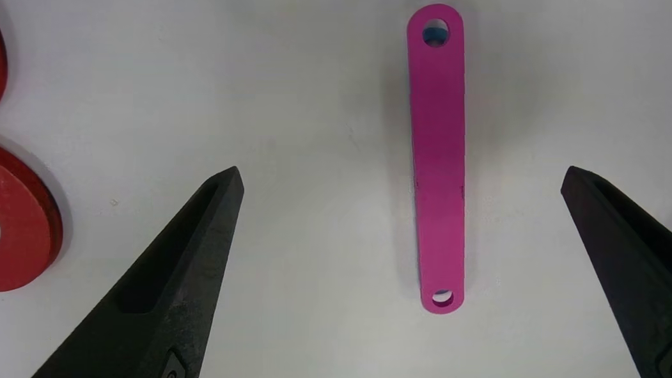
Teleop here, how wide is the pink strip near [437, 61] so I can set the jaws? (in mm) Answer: About 20 mm.
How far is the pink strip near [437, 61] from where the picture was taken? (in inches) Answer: 5.8 in from the camera.
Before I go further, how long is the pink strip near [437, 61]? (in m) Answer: It comes to about 0.130 m.
